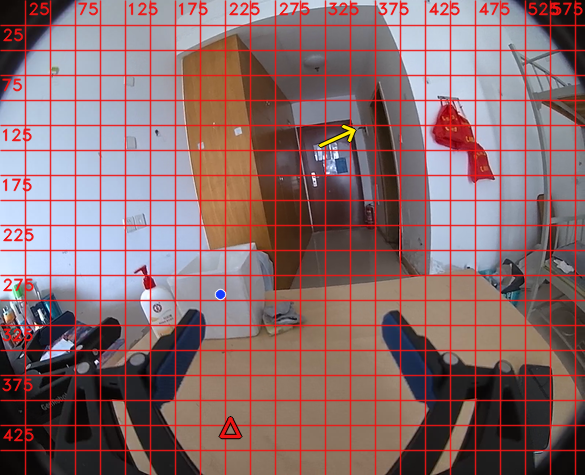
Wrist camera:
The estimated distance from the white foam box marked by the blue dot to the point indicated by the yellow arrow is 3.97 m.
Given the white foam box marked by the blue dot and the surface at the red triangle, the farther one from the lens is the white foam box marked by the blue dot.
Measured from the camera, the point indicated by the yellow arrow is 3.50 m away.
